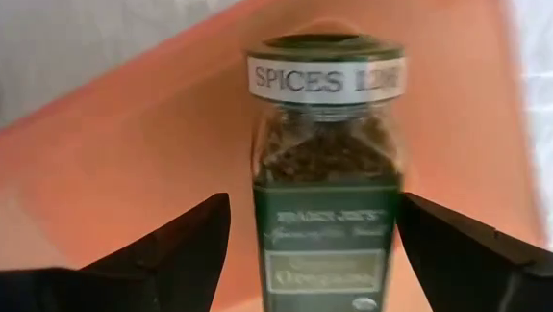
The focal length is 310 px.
**Estimate the real-world distance between the point at (33, 7) and the green-lidded spice jar @ (325, 161). Report lengths in cm. A rough figure will do.**
12 centimeters

**Measure the straight-line distance from the point at (238, 165) to the orange tray @ (147, 143). Report lengths in cm. A rough figure will do.**
4 centimeters

**The point at (297, 122) and the point at (13, 64): distance? Report lengths in cm. A rough figure will do.**
12 centimeters

**From the camera's point of view, is the point at (238, 165) or the green-lidded spice jar @ (325, 161) farther away?**
the point at (238, 165)

**What is the depth value of the point at (13, 64)? Report lengths in cm. A rough figure will do.**
13 centimeters

**distance from camera to the orange tray @ (147, 143)? Report lengths in cm. A rough figure will do.**
14 centimeters

**How far back from the lens is the point at (270, 53)? Report lengths in cm. A rough figure will do.**
8 centimeters

